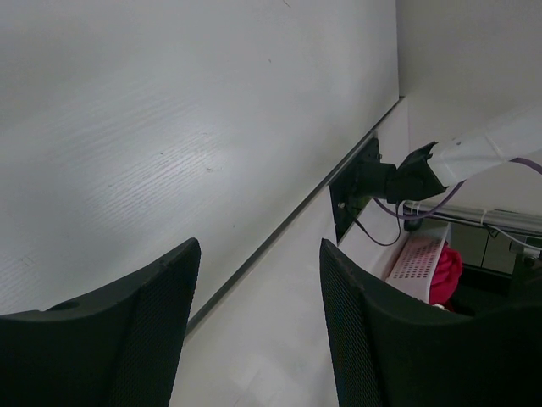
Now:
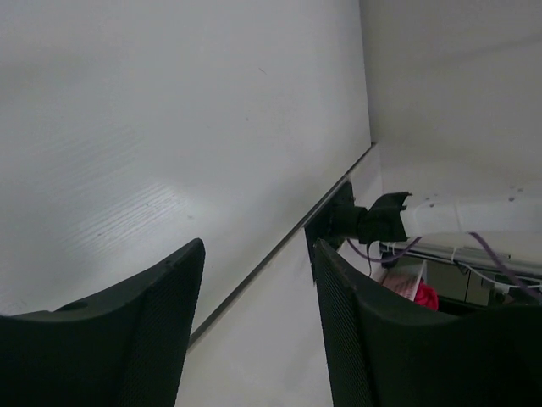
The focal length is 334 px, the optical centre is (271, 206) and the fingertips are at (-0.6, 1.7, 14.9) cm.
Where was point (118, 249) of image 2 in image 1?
[133, 204]
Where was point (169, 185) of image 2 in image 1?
[187, 132]
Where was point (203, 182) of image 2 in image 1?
[224, 130]
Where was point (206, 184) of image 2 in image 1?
[227, 132]
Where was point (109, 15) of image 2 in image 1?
out of view
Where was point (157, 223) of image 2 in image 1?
[173, 175]
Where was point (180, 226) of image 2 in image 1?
[199, 178]
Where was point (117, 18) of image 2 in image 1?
out of view
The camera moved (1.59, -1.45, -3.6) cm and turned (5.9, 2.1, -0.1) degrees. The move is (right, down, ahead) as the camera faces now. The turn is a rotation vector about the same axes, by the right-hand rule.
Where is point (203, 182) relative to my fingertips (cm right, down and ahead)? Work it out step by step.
Same point in image 1: (224, 130)
Lens distortion: small
Without the rotation = (224, 130) rotated by (-5.9, -2.1, 0.1) degrees = (212, 165)
Shift in y = 165 − 182 = -17 px
Pixels from centre = 165 − 206 = -41 px
Depth = (focal length × move down − pixels from centre × move ahead) ÷ shift = (334 × (-1.45) − (-41) × (-3.6)) ÷ (-17) = (-484.3 − 147.6) ÷ (-17) = -631.9 ÷ (-17) = 37.2 cm
Right of the camera = (x − centre x) × depth ÷ focal length = (203 − 271) × 37.2 ÷ 334 = -7.6 cm
Down from the camera = (y − centre y) × depth ÷ focal length = (182 − 206) × 37.2 ÷ 334 = -2.7 cm
Offset = (right, down, depth) − fingertips = (-7.6, -2.7, 37.2) − (-0.6, 1.7, 14.9) = (-7.0, -4.4, 22.3) cm
Is that point where the fingertips would close? no
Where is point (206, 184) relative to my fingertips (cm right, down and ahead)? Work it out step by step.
Same point in image 1: (227, 132)
Lens distortion: small
Without the rotation = (227, 132) rotated by (-5.9, -2.1, 0.1) degrees = (215, 167)
Shift in y = 167 − 184 = -17 px
Pixels from centre = 167 − 206 = -39 px
Depth = (focal length × move down − pixels from centre × move ahead) ÷ shift = (334 × (-1.45) − (-39) × (-3.6)) ÷ (-17) = (-484.3 − 140.4) ÷ (-17) = -624.7 ÷ (-17) = 36.7 cm
Right of the camera = (x − centre x) × depth ÷ focal length = (206 − 271) × 36.7 ÷ 334 = -7.1 cm
Down from the camera = (y − centre y) × depth ÷ focal length = (184 − 206) × 36.7 ÷ 334 = -2.4 cm
Offset = (right, down, depth) − fingertips = (-7.1, -2.4, 36.7) − (-0.6, 1.7, 14.9) = (-6.5, -4.1, 21.8) cm
Is that point where the fingertips would close? no
